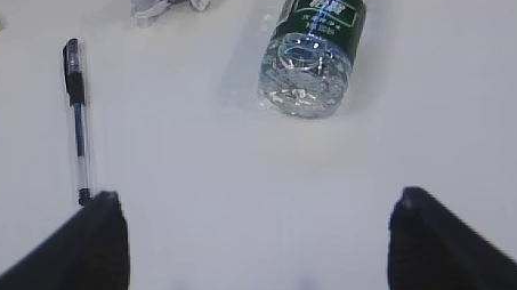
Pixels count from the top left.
> How far is the bottle near (307, 63) beyond where the jaws currently end, along the gripper axis?
~232 mm.
> By how much, and which way, is the bottle near (307, 63) off to the side of the gripper?
Right by 38 mm.
> how far sideways is the pen from the tool tip
Left by 141 mm.
